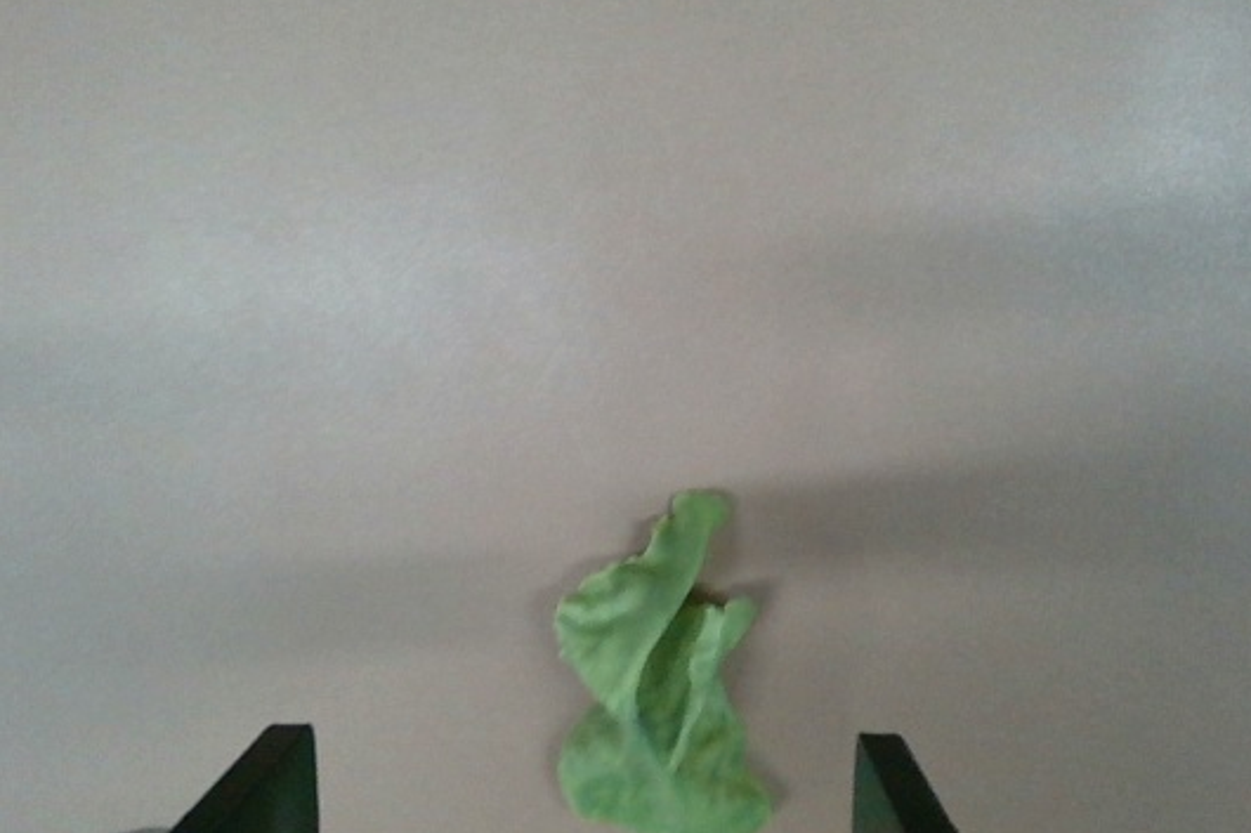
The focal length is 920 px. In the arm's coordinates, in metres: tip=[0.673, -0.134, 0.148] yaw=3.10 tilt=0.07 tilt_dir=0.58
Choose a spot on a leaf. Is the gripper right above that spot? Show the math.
Leaf: pixel (659, 680)
Going straight down, the gripper lands at: (637, 569)
Error right in the picture ~ 0.006 m
Error up in the picture ~ -0.036 m
Picture right, in the arm's axes = (cos(yaw), sin(yaw)) = (cos(3.10), sin(3.10)) = (-0.999, 0.042)
Picture up, in the arm's axes = (-sin(yaw), cos(yaw)) = (-0.042, -0.999)
Move = error right * picture right + error up * picture up = 0.006 * (-0.999, 0.042) + (-0.036) * (-0.042, -0.999) = (-0.004, 0.036) m
Target = tip + move = (0.673, -0.134) + (-0.004, 0.036) = (0.669, -0.098) m
Distance to move = sqrt((-0.004)**2 + 0.036**2) = 0.036 m
Lined up (within 0.02 m)? 0.036 >= 0.02, so no
